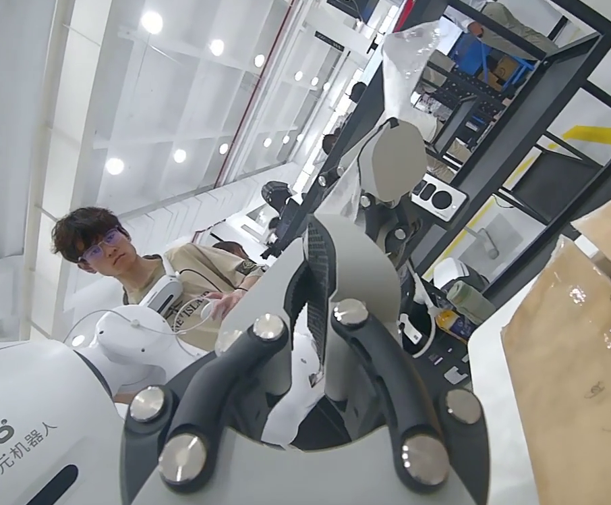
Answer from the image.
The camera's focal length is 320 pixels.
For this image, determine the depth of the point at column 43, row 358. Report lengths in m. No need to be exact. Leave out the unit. 0.43
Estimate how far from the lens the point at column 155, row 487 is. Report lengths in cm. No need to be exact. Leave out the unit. 6
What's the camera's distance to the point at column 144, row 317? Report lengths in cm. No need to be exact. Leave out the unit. 56
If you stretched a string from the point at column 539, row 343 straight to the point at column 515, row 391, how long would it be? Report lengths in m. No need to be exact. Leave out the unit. 0.05
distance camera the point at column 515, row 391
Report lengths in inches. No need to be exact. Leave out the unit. 11
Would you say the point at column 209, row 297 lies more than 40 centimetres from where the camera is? yes
